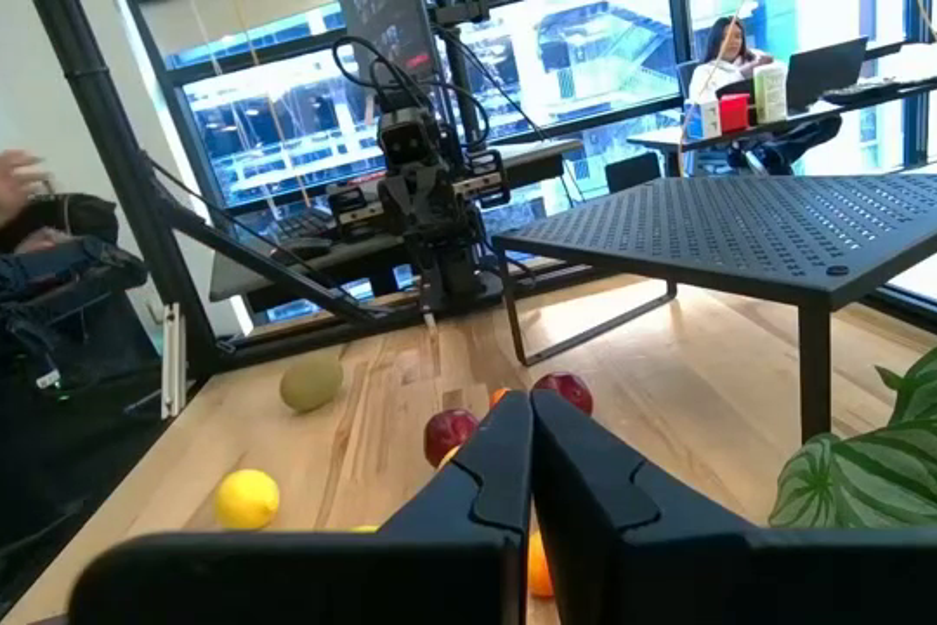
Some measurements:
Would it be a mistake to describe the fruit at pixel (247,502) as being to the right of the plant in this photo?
Yes.
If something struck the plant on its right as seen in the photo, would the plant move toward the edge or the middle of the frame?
The middle.
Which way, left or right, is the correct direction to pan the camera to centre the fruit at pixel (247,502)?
Left.
